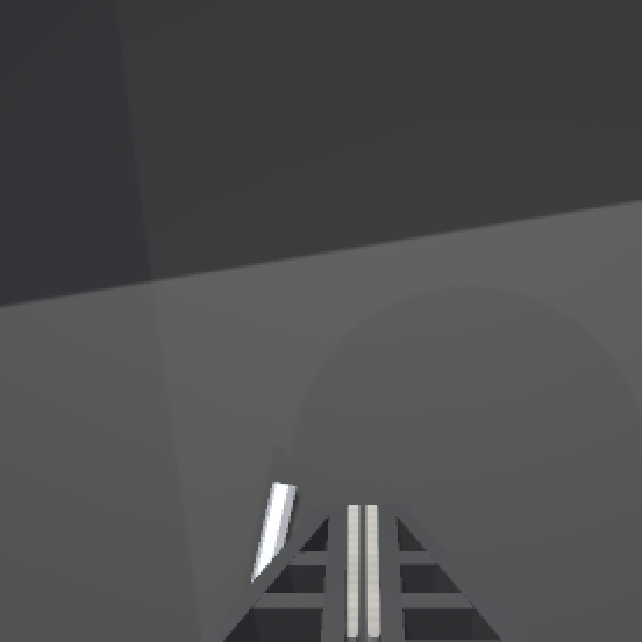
- What's the as-the-crow-flies distance from the spot at column 519, row 403 to the spot at column 15, row 533 (cm)? Leave out the unit.
= 15.5
- Estimate depth: the spot at column 110, row 619. Use cm. Leave out the unit.
= 23.1
- depth of the spot at column 173, row 180
Use cm. Leave out the unit.
= 25.8
- How far does the camera sit from the spot at column 15, row 533 (cm)? Leave out the unit.
= 24.2
- In three-dimensional space, how far apart are the spot at column 19, row 391 and the spot at column 22, row 533 (cm)? Leave out the unit.
= 4.3
- i need the depth for the spot at column 19, row 391
Use cm. Leave out the unit.
= 25.2
